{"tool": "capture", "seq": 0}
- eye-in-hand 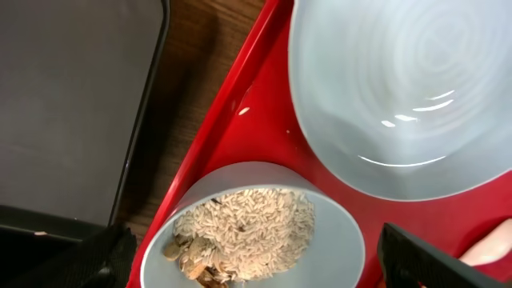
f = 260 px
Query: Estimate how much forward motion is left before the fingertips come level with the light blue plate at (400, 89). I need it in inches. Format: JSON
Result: {"result_in": 3.3}
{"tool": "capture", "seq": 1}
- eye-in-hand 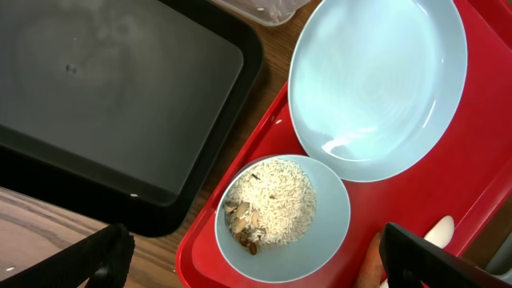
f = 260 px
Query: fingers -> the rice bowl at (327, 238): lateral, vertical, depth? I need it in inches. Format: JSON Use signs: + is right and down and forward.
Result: {"right_in": 2.7, "down_in": 4.7, "forward_in": 4.5}
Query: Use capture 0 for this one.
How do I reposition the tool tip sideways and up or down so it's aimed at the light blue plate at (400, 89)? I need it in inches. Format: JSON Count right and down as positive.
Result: {"right_in": 3.4, "down_in": -1.3}
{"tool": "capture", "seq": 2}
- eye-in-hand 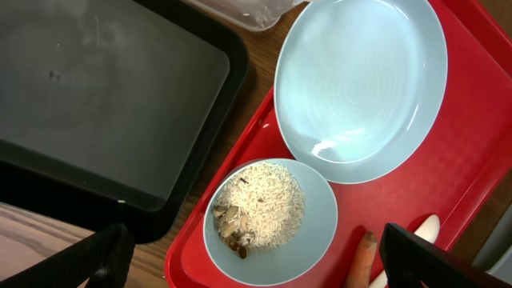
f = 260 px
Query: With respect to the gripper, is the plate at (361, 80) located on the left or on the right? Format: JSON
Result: {"result": "right"}
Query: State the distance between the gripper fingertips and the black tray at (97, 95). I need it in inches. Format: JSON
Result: {"result_in": 7.8}
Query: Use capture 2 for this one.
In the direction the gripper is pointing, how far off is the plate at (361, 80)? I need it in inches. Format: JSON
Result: {"result_in": 7.5}
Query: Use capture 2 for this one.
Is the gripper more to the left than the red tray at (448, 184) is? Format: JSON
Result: {"result": true}
